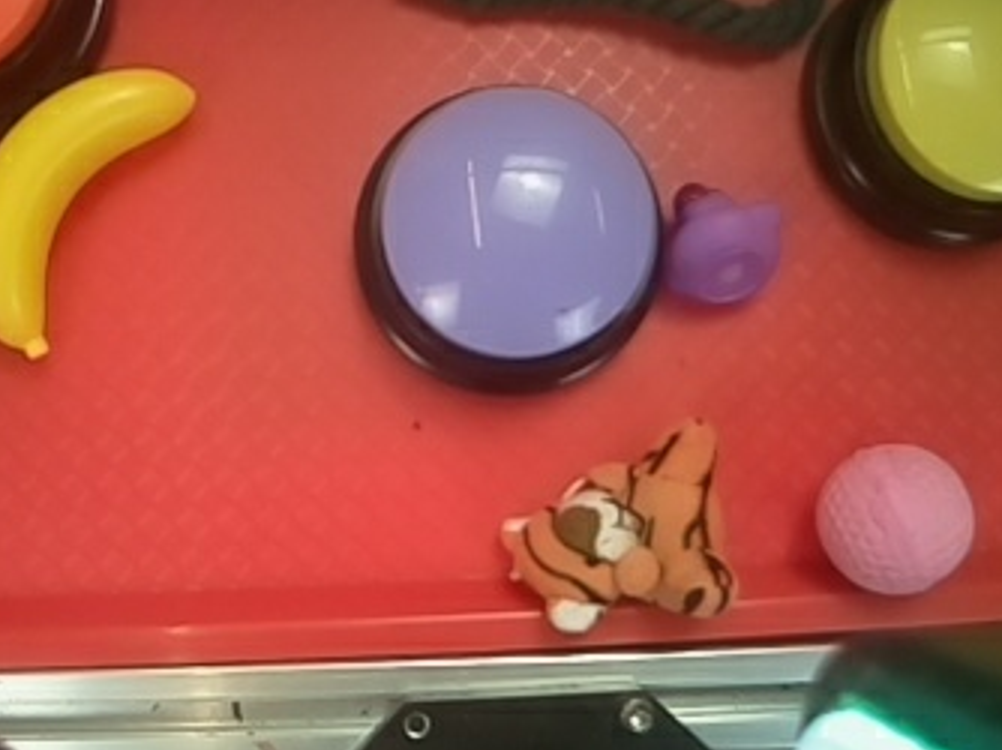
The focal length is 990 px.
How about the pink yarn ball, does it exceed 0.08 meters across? no
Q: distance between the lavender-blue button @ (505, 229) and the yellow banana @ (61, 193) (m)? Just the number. 0.139
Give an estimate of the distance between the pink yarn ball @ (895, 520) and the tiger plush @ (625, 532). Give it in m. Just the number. 0.078
